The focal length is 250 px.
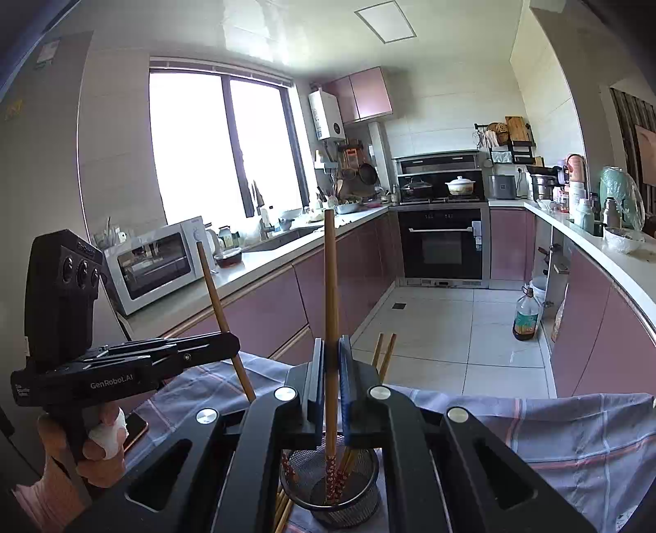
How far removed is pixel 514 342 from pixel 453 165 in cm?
176.4

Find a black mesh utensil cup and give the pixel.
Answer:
(334,498)

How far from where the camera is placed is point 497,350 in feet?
4.229

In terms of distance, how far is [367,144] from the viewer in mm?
2485

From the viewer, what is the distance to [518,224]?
1597 mm

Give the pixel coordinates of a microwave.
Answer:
(158,263)

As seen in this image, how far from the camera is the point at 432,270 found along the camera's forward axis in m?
2.225

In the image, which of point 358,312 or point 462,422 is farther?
point 358,312

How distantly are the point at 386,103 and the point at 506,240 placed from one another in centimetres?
171.4

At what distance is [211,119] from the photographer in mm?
1360

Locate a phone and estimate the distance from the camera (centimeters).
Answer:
(137,429), 31.9 centimeters

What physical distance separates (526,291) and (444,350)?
679mm

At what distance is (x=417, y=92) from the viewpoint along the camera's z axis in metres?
1.963

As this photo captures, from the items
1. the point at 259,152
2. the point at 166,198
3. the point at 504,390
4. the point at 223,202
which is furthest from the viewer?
the point at 259,152

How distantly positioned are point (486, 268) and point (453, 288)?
0.383 metres

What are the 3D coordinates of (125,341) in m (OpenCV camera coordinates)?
(-0.508, 0.142, 0.460)

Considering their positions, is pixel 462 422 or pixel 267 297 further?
pixel 267 297

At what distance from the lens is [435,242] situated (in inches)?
82.61

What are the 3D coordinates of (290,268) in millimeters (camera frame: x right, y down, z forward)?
(-179, -68, 1122)

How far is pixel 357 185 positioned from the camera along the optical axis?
100.98 inches
